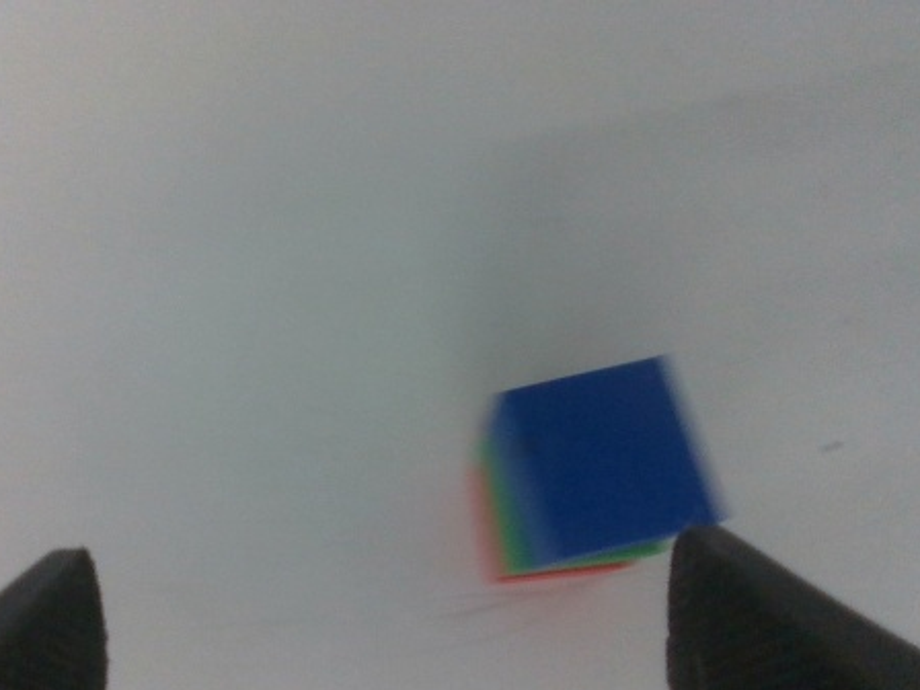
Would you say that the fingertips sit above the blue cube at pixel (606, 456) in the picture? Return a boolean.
False
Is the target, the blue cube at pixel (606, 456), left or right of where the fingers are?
right
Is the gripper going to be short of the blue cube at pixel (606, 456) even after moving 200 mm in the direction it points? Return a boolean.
False
